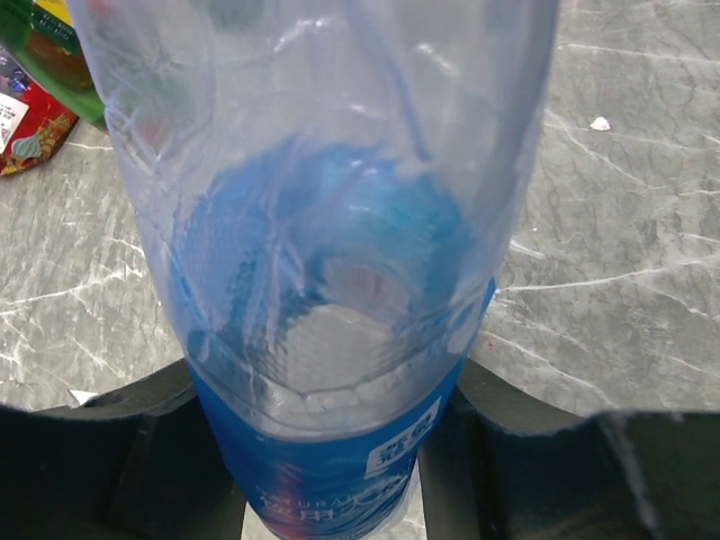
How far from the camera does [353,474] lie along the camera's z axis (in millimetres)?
82

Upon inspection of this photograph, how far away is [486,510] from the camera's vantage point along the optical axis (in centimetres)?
6.7

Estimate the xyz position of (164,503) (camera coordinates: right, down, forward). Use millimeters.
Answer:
(-32, 38, 72)

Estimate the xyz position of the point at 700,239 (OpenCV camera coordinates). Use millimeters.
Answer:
(162, -16, 206)

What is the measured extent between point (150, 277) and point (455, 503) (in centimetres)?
30.7

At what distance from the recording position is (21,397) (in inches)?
13.50

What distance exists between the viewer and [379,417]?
0.077 meters

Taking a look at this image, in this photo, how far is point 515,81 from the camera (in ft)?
0.899

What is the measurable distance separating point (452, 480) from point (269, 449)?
34 mm

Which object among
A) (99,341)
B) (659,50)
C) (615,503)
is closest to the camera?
(615,503)

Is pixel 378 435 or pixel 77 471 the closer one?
pixel 77 471

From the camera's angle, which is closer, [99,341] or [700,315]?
[700,315]

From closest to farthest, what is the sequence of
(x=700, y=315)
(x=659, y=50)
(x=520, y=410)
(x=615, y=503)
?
(x=615, y=503)
(x=520, y=410)
(x=700, y=315)
(x=659, y=50)

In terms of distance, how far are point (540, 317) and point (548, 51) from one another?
0.169 m

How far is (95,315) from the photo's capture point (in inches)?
13.35

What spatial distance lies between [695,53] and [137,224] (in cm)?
37.9

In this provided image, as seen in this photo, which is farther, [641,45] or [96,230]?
[96,230]

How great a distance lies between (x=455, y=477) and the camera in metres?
0.079

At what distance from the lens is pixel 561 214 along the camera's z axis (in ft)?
0.763

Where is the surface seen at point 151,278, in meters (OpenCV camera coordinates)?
(-0.155, 0.004, 0.329)

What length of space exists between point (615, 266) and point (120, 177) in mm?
377

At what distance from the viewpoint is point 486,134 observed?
0.270 meters

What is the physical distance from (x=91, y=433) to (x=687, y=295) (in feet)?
0.777
